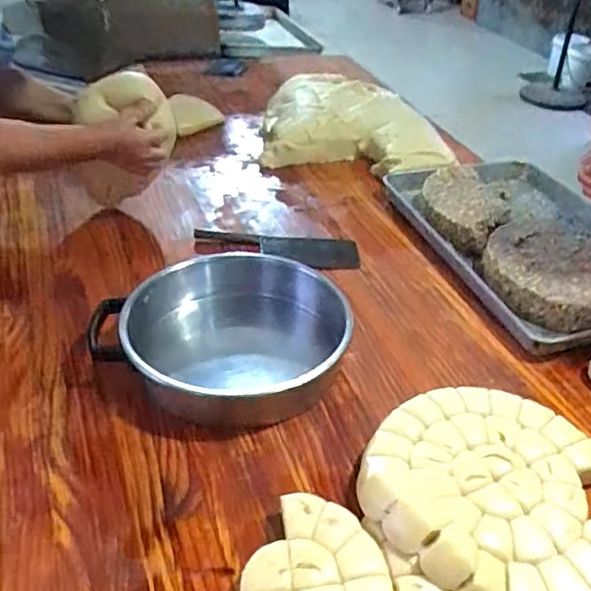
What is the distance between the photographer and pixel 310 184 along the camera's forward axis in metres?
1.421

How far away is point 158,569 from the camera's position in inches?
26.22

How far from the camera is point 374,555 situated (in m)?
0.636

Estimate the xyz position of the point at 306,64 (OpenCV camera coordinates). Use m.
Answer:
(0.040, -0.758, 2.113)

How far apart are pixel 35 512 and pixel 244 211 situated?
745mm

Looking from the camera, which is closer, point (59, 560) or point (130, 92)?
point (59, 560)

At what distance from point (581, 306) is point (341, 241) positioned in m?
0.462

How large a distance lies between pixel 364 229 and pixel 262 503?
0.698m

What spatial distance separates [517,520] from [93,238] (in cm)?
90.1

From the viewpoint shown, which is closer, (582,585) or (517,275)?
(582,585)

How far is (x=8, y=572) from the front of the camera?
664 mm

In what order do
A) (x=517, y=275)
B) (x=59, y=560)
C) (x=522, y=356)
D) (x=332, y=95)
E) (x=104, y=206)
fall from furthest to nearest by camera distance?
(x=332, y=95), (x=104, y=206), (x=517, y=275), (x=522, y=356), (x=59, y=560)

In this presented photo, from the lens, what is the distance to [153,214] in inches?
49.54

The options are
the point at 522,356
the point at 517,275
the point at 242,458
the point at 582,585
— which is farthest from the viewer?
the point at 517,275

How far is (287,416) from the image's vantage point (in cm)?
86.6

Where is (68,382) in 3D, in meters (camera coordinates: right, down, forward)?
(-0.324, 0.126, 0.907)

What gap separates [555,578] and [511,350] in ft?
1.369

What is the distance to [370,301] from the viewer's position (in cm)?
106.6

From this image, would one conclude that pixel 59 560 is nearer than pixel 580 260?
Yes

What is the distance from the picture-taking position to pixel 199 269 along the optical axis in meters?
1.032

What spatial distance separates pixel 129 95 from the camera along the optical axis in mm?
1085

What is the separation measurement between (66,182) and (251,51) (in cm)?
132.3

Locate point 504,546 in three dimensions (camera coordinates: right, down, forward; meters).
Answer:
(0.232, 0.279, 0.648)
